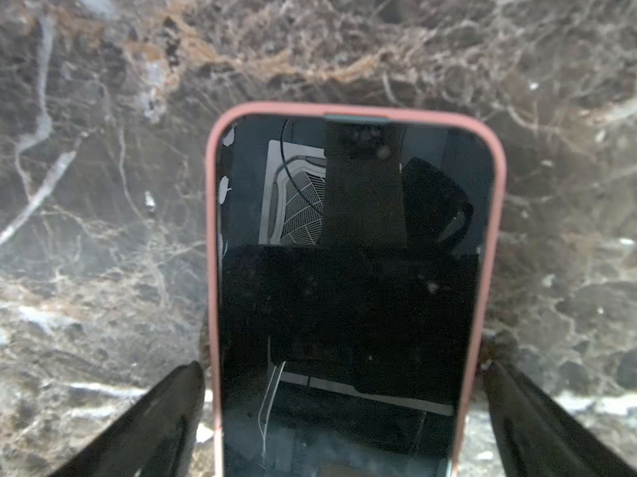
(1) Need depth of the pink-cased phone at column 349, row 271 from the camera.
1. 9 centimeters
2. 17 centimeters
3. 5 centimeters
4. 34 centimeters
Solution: 1. 9 centimeters
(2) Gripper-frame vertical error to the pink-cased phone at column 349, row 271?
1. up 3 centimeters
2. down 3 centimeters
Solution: 1. up 3 centimeters
